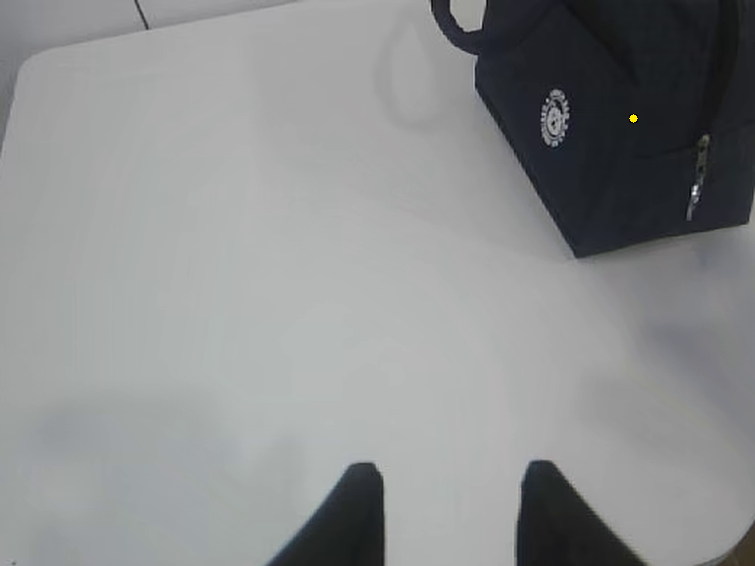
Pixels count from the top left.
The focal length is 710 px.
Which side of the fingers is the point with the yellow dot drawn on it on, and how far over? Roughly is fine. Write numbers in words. Right by ten centimetres
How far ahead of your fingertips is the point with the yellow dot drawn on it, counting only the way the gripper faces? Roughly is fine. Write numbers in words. Thirty centimetres
